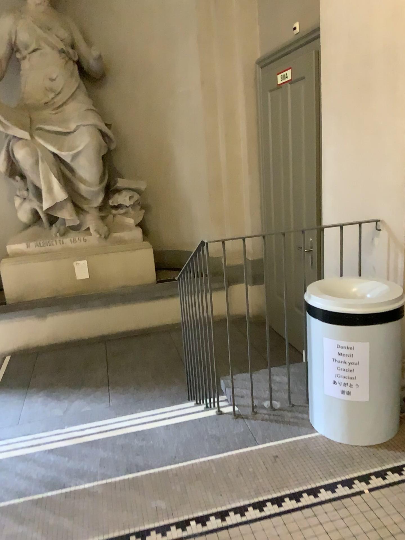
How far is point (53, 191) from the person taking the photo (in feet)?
15.4

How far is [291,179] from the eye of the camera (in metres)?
3.96

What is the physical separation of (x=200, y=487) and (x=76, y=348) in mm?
3113

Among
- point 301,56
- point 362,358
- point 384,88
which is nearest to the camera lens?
point 362,358

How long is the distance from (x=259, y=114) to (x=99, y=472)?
3579 mm

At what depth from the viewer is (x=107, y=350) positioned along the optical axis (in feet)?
15.3

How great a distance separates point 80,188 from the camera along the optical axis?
4727mm

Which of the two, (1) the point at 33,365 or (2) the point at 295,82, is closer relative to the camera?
(2) the point at 295,82

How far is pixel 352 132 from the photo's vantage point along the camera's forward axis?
8.30 feet

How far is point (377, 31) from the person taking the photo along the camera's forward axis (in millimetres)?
2201

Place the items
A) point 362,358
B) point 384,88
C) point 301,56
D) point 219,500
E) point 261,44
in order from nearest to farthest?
point 219,500 < point 362,358 < point 384,88 < point 301,56 < point 261,44

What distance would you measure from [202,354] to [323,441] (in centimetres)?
77

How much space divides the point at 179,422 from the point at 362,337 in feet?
3.60

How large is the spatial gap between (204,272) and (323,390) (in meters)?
0.84

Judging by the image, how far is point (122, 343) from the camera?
4.79 m

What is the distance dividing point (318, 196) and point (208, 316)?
1.49m

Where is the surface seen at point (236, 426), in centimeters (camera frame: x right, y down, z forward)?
(17, 84, 239)

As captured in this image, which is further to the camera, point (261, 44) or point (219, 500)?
point (261, 44)

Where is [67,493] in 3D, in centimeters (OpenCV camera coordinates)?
(-60, 100, 200)

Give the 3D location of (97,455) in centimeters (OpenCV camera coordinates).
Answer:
(-53, 93, 222)

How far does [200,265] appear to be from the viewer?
2.51 m

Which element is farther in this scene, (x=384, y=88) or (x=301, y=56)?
(x=301, y=56)

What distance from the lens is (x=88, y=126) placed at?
15.2ft
